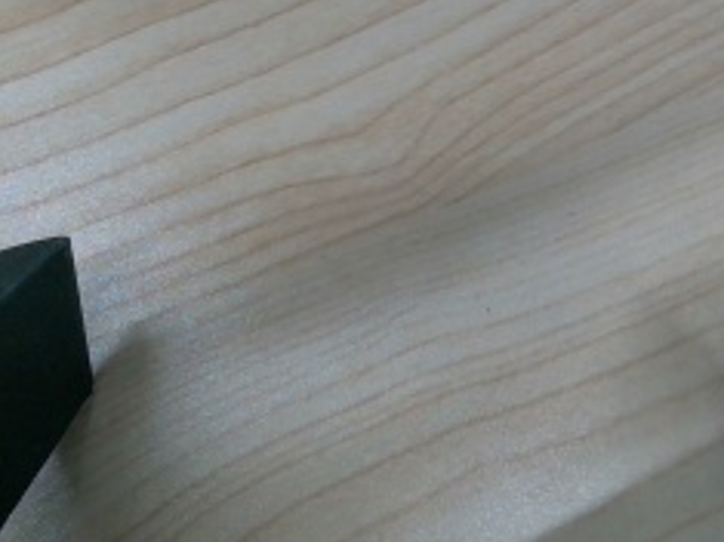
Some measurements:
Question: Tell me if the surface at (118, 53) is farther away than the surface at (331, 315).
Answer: Yes

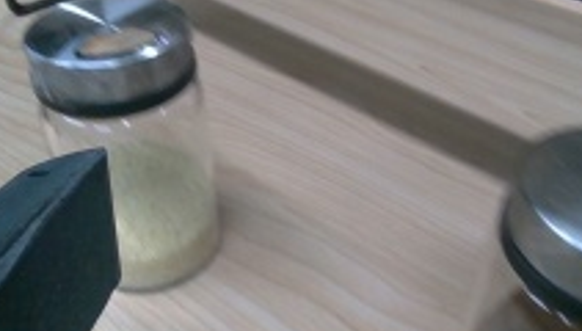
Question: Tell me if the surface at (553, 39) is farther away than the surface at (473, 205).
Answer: Yes

